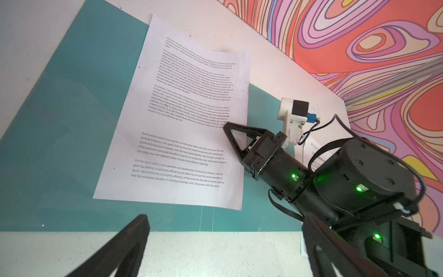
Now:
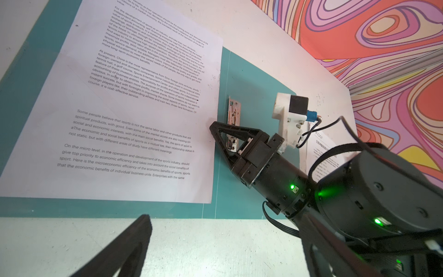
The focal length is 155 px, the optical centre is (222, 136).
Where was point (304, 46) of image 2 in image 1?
[298, 62]
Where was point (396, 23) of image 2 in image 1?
[383, 40]
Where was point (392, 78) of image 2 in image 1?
[385, 90]
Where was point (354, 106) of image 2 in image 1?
[349, 117]
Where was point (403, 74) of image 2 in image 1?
[394, 86]
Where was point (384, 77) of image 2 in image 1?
[377, 89]
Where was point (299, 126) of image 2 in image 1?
moved
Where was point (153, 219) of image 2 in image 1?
[152, 232]
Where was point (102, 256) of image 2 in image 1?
on the gripper
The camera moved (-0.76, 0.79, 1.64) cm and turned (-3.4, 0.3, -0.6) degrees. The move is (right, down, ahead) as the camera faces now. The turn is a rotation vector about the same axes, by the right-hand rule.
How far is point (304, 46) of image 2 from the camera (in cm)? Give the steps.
In image 1: (298, 62)
Lens distortion: small, but non-square pixels can throw off triangulation
Depth: about 58.4 cm
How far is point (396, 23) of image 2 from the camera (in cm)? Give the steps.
In image 1: (383, 40)
Lens distortion: small, but non-square pixels can throw off triangulation
Depth: about 49.5 cm
